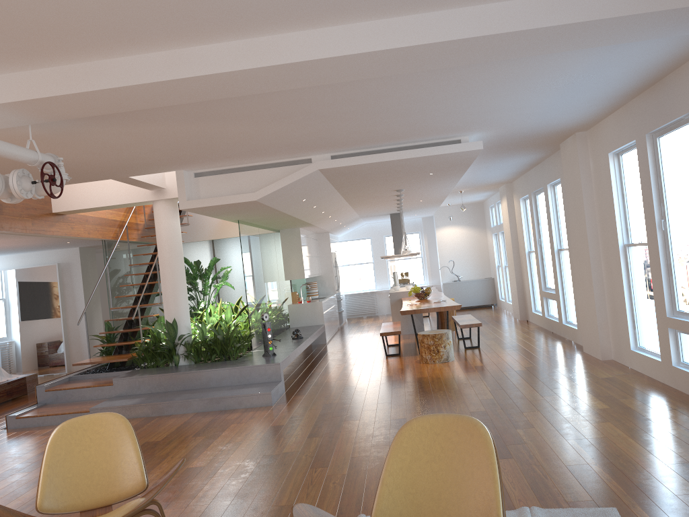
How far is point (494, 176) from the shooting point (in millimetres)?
10431

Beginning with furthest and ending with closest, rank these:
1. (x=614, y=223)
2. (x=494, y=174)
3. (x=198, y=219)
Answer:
(x=198, y=219)
(x=494, y=174)
(x=614, y=223)

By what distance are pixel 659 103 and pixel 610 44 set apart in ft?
5.69

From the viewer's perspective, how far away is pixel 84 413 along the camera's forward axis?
672 cm

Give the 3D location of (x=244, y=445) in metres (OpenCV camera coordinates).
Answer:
(-0.85, 1.60, 5.09)

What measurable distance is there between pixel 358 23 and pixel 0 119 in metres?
2.42

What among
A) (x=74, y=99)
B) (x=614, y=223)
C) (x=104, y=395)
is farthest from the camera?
(x=104, y=395)

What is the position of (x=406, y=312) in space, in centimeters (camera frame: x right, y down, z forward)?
(89, 78, 861)

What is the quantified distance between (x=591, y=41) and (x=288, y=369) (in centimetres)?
648

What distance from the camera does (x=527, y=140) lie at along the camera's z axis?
7.22 metres

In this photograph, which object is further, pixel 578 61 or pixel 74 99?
pixel 578 61

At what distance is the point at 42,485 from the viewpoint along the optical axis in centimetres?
313

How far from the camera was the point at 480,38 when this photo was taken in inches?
132

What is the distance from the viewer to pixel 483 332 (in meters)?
10.5

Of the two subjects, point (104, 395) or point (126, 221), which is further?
point (126, 221)

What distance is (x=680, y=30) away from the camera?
3.61m

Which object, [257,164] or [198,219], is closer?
[257,164]

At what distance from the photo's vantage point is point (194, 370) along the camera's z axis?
7250mm

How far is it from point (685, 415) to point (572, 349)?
11.2 ft

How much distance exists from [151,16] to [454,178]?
6204mm

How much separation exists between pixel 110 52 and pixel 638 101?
4596mm

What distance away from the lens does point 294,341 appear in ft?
30.0

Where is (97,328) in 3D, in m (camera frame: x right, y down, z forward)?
(-4.86, 1.37, 11.73)
